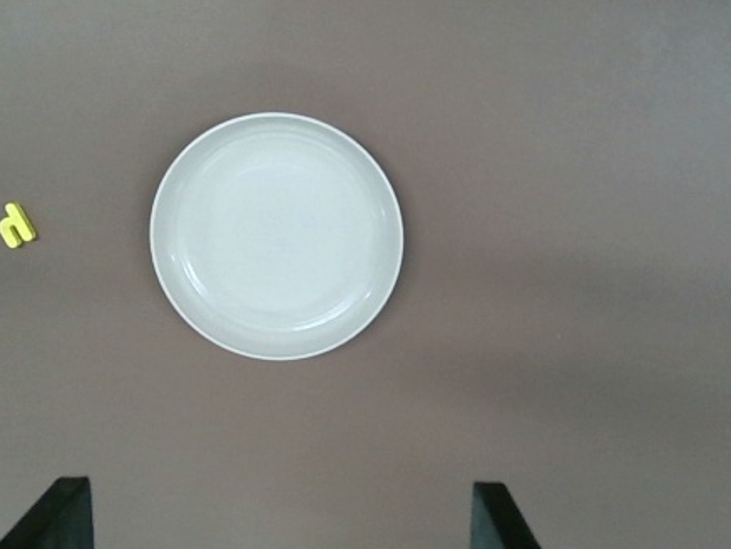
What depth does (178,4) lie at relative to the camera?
18.83 inches

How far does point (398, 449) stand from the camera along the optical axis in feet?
1.914

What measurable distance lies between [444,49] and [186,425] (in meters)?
0.386

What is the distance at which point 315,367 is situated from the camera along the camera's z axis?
0.561 metres

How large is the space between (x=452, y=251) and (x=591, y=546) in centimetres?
31.3

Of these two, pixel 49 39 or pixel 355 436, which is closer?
pixel 49 39

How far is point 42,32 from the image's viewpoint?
48.1 cm

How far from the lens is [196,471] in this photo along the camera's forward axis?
58.6 cm

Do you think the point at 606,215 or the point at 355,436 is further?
the point at 355,436

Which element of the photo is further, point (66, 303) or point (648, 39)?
point (66, 303)

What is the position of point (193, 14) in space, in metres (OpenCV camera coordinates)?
(-0.131, -0.198, 0.480)

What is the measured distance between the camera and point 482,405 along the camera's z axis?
0.573 metres

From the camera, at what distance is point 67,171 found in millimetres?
511

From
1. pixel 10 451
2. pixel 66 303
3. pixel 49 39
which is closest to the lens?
pixel 49 39

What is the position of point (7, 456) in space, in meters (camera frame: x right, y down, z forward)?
(-0.330, 0.167, 0.579)

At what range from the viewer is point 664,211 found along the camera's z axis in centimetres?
53.1

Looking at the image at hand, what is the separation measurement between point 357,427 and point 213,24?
1.170 ft

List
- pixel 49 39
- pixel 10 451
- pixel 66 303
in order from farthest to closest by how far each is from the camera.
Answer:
1. pixel 10 451
2. pixel 66 303
3. pixel 49 39

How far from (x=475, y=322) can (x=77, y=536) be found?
441 mm

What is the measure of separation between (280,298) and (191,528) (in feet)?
0.800

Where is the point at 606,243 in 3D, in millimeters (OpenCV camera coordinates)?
(195, -25, 537)

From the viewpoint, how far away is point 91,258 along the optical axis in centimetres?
53.1

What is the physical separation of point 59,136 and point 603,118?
1.411 ft
